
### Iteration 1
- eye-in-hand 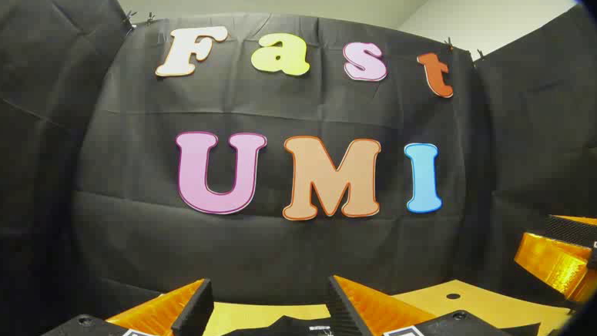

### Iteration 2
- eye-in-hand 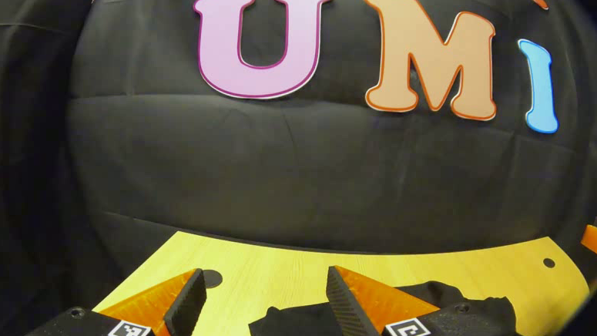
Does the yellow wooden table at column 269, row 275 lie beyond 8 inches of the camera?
Yep
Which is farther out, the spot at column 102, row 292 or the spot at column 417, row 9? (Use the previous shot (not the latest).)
spot at column 417, row 9
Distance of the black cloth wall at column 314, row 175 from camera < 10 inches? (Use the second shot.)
Nope
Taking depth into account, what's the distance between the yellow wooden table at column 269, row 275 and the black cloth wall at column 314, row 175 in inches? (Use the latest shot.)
9.3
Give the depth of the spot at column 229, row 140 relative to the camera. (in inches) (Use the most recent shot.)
18.7
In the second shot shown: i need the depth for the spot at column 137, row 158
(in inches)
19.4
